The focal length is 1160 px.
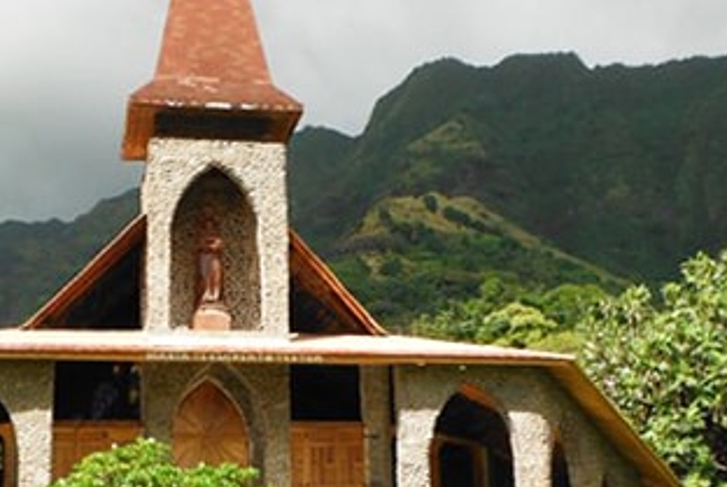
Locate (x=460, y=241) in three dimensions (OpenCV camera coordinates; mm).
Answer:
(5172, -98, 62811)

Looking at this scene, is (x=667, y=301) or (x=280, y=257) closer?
(x=280, y=257)

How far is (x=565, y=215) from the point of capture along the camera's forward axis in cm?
8012

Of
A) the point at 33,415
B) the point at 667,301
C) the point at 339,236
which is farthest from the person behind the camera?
the point at 339,236

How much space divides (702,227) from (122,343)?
2580 inches

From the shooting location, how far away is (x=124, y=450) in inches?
507

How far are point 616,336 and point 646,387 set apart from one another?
2012mm

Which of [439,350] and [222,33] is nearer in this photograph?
[439,350]

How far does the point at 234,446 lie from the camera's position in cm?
1955

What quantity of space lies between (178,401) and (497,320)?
19698mm

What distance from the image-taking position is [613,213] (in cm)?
7999

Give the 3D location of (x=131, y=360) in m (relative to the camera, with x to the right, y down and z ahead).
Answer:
(-3.56, 1.79, 17.69)

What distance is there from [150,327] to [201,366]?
4.15 ft

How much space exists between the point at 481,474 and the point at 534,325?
13207 mm

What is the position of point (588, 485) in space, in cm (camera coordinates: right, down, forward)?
(376, 406, 1943)

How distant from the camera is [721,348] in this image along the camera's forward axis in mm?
23008

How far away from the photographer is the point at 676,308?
2398 cm

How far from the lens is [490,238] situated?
63882mm

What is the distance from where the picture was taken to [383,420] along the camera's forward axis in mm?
20257

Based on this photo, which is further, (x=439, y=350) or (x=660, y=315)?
(x=660, y=315)

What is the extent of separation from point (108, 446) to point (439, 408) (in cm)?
557

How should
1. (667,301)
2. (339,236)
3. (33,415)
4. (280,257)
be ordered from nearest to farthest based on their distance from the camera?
1. (33,415)
2. (280,257)
3. (667,301)
4. (339,236)

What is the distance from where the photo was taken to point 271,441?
62.7 ft
